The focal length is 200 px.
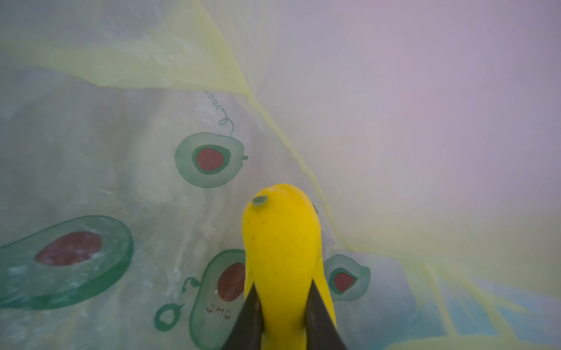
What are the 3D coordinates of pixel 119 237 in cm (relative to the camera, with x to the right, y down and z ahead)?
(-10.8, 4.2, 13.2)

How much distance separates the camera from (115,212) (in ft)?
0.439

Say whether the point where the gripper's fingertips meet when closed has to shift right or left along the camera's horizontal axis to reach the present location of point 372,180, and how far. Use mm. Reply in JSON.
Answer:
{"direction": "right", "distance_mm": 139}

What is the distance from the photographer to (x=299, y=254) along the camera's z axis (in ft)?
0.245

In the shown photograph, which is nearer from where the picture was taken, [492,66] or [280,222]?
[280,222]

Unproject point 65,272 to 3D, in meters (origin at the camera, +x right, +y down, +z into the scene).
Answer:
(-0.127, 0.056, 0.115)

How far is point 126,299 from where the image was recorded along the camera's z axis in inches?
4.95

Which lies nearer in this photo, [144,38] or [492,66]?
[144,38]

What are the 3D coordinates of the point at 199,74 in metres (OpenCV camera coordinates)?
(-0.080, -0.087, 0.191)

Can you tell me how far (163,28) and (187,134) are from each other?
99 millimetres

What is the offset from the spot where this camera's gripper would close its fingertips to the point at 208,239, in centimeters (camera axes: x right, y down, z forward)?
(-5.8, 0.2, 6.5)

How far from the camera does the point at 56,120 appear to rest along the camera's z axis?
130mm

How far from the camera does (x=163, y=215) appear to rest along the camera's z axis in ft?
0.483

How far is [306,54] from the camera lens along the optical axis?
0.947 ft

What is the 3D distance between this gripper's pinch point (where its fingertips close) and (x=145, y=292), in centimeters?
10.1

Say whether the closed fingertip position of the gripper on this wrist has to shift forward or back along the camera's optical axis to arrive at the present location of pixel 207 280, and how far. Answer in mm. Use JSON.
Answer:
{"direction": "forward", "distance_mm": 57}

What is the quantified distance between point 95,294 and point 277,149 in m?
0.173

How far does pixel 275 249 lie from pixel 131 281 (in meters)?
0.118

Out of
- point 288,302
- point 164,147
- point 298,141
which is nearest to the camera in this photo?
point 288,302

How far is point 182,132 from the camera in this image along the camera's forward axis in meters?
0.170

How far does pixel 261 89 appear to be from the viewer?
0.227 m

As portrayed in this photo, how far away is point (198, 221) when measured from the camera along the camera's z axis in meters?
0.159

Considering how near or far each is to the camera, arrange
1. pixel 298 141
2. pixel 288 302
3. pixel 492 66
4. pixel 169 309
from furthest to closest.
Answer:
pixel 492 66, pixel 298 141, pixel 169 309, pixel 288 302

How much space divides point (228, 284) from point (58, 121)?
0.159 meters

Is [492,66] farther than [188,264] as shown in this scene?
Yes

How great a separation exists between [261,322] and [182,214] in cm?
10.9

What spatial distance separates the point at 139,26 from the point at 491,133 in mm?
527
